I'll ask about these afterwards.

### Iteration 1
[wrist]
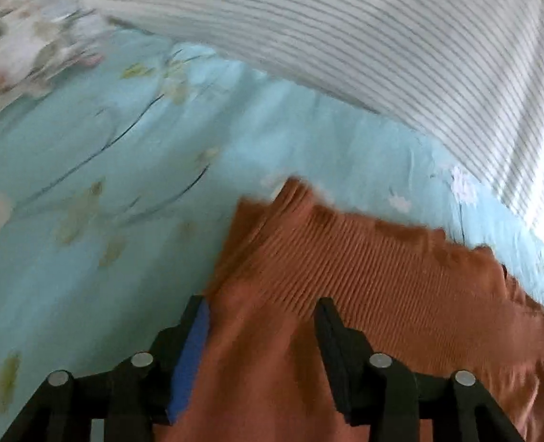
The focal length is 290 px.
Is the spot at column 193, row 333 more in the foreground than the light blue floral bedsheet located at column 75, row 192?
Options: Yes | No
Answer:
Yes

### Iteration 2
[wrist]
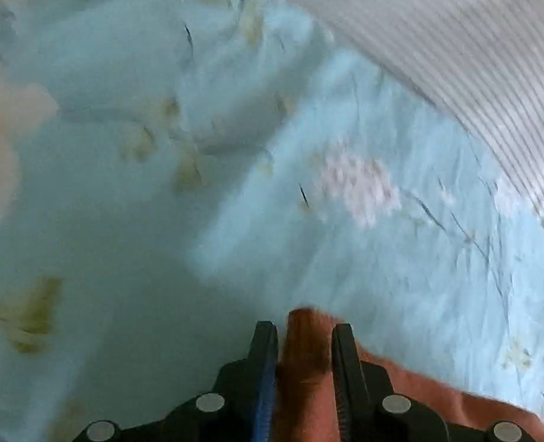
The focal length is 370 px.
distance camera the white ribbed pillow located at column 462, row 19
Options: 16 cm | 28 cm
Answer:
28 cm
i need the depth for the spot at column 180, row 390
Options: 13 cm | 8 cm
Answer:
13 cm
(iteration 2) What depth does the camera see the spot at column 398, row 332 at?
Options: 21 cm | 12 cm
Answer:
21 cm
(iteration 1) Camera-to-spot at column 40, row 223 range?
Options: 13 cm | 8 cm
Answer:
13 cm
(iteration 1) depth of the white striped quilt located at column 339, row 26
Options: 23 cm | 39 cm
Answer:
23 cm
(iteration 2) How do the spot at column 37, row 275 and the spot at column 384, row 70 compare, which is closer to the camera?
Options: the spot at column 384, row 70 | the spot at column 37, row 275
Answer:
the spot at column 37, row 275
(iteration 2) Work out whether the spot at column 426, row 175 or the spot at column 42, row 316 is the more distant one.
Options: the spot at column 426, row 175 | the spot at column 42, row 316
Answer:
the spot at column 426, row 175
